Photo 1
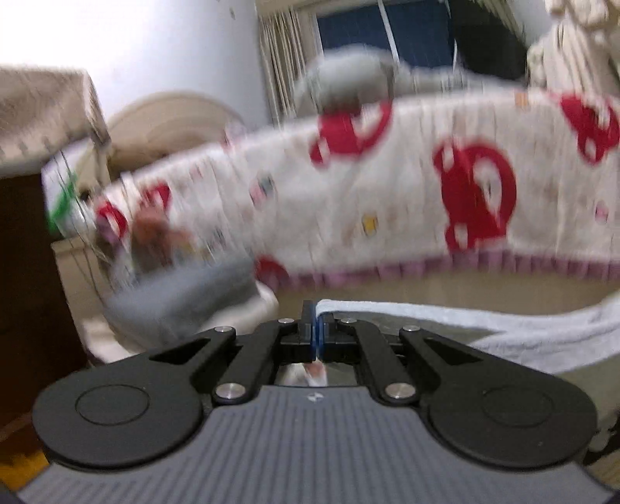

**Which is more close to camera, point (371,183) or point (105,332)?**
Going with point (105,332).

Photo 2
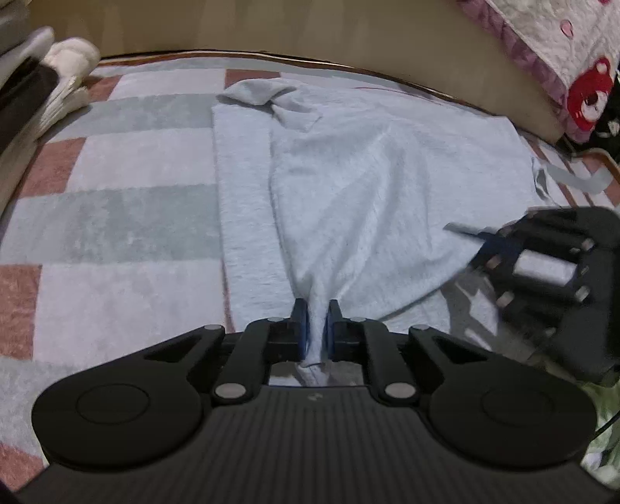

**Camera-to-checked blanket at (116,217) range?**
Depth: 6.7 inches.

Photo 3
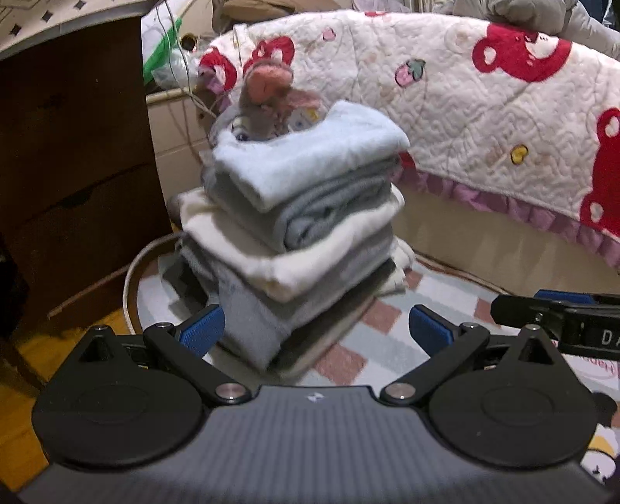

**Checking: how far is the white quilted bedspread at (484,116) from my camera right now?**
I'd say 17.7 inches.

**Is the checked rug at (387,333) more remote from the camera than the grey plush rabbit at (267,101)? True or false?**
false

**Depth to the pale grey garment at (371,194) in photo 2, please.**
About 7.9 inches.

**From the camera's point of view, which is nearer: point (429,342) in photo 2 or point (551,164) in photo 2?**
Should be point (429,342) in photo 2.

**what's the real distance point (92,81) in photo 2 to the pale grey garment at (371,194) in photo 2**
14.5 inches or so.

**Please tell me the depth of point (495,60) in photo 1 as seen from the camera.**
I'd estimate 60.6 inches.

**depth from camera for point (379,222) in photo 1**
24.4 inches.

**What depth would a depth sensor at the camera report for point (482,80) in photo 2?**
Point (482,80) in photo 2 sits about 16.6 inches away.

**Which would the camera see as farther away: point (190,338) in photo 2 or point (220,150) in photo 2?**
Point (220,150) in photo 2 lies farther out.

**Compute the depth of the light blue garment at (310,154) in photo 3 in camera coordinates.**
Maybe 12.6 inches.

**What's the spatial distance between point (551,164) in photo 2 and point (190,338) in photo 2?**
About 29.8 inches.

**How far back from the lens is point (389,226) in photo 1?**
24.1 inches or so.

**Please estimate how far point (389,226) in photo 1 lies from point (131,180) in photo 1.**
Straight line: 37.9 inches.

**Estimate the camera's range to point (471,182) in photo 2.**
Looks like 11.3 inches.

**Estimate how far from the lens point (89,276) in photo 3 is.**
I'd estimate 17.5 inches.

